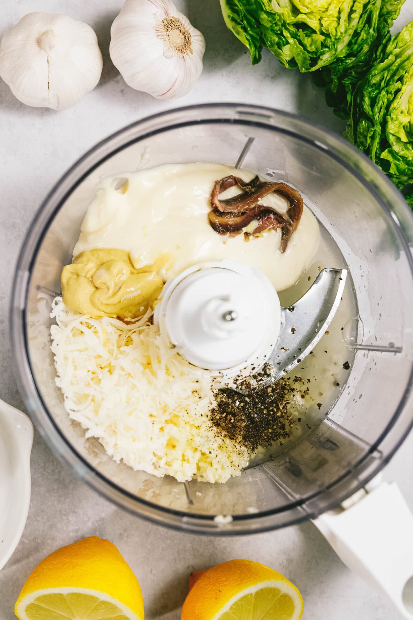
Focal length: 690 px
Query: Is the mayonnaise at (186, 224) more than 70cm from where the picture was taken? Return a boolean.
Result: false
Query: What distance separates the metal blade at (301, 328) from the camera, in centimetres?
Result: 35.1cm
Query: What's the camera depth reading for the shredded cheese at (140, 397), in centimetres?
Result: 32.7cm
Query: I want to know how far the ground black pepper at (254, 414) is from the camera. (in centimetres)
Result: 34.5cm
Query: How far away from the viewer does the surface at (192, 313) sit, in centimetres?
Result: 32.4cm
